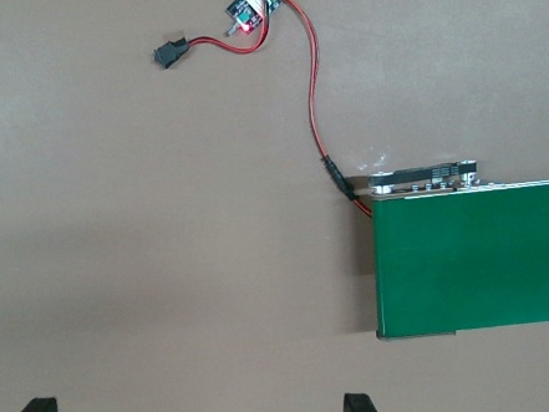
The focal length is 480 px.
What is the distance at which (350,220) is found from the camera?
571 mm

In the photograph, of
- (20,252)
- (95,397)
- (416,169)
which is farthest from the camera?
(95,397)

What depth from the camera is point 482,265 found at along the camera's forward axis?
51.6cm

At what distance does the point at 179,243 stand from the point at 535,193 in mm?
382

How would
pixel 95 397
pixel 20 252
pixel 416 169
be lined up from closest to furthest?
pixel 416 169 < pixel 20 252 < pixel 95 397

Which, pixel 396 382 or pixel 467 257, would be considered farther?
pixel 396 382

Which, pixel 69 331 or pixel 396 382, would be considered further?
pixel 396 382

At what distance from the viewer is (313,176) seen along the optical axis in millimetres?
559

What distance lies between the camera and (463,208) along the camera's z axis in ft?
1.66

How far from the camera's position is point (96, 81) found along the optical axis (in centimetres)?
52.3

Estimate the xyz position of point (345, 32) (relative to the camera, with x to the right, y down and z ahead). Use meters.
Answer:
(0.076, -0.187, 0.537)

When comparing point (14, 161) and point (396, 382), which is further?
point (396, 382)

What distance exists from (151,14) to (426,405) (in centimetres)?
57.1

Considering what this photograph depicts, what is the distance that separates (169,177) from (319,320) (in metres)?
0.25

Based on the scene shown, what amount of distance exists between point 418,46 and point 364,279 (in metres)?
0.27

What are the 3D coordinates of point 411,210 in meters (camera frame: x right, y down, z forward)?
(0.138, 0.006, 0.503)

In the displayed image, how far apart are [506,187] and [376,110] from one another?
156 mm

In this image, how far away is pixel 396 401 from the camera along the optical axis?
612 millimetres

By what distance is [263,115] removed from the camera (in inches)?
21.41

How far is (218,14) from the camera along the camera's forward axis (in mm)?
523

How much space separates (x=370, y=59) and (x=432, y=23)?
76mm

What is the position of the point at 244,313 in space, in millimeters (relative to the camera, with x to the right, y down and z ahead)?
(-37, 130, 578)

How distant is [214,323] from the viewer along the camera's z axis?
577 mm
